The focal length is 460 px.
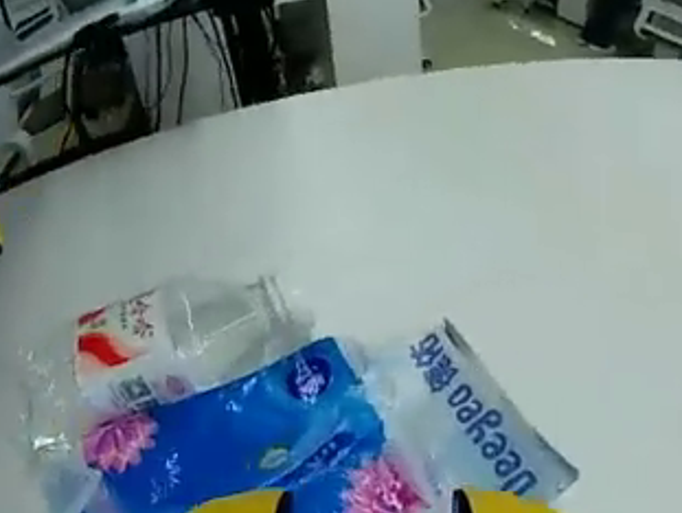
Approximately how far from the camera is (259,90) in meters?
0.586

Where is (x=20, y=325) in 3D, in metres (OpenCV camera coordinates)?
(-0.236, 0.047, 0.278)

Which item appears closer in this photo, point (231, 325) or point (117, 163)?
point (231, 325)

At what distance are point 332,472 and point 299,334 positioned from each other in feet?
0.260

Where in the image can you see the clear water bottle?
(172,332)

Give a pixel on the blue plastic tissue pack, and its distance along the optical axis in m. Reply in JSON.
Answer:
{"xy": [259, 452], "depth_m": 0.169}

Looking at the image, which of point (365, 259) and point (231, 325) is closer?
point (231, 325)

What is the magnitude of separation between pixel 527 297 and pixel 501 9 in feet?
14.665

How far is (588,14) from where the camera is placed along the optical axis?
2807 millimetres

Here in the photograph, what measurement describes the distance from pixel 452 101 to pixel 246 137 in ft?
0.687

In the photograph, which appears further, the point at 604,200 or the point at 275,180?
the point at 275,180

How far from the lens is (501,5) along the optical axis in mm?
3862

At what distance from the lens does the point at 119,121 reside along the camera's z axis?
192.6cm

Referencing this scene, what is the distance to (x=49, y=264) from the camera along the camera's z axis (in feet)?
1.072

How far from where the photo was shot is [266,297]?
214mm

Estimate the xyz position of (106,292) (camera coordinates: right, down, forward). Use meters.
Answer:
(-0.163, 0.023, 0.292)

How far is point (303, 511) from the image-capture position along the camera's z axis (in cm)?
15.2

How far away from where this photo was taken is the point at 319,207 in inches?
13.12

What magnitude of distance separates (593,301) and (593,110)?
0.931 feet
